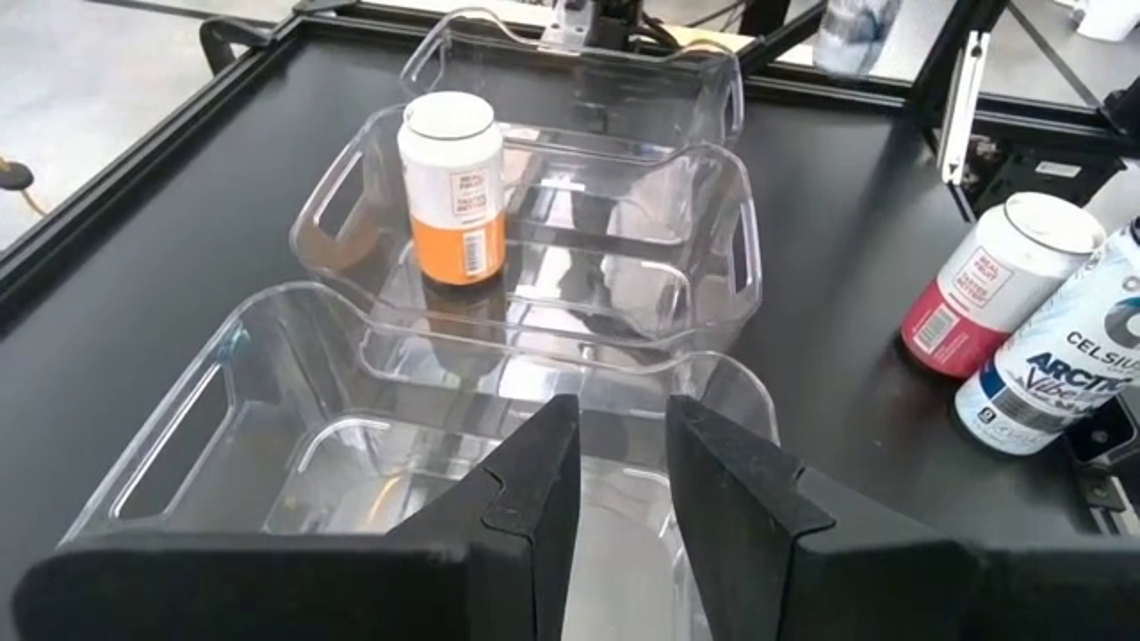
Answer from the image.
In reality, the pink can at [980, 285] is 5.8 centimetres wide.
